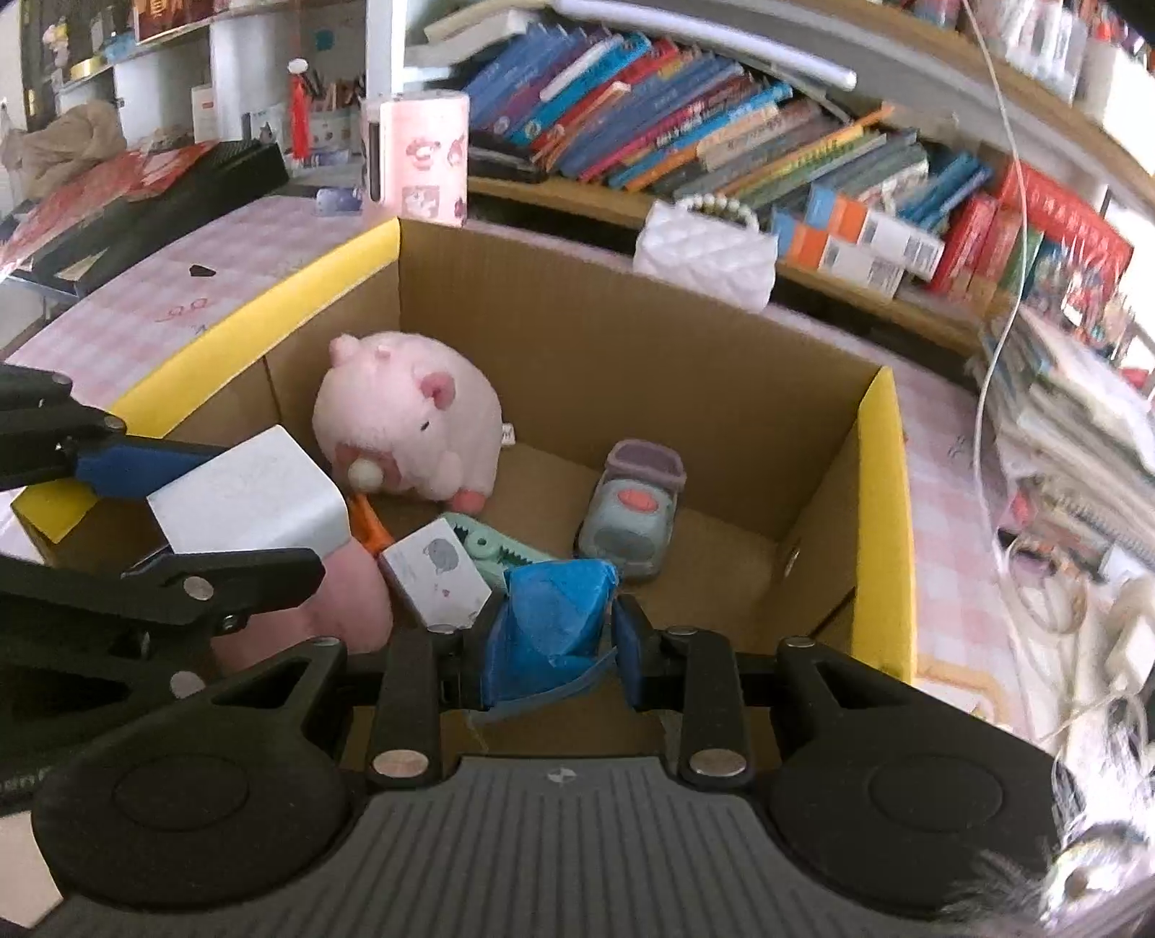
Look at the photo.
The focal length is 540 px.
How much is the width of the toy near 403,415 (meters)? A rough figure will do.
about 0.06 meters
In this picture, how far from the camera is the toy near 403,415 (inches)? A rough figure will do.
about 7 inches
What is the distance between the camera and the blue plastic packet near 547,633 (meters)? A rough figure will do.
about 0.13 meters
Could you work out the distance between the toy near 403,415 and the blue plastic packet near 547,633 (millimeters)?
about 98 millimeters
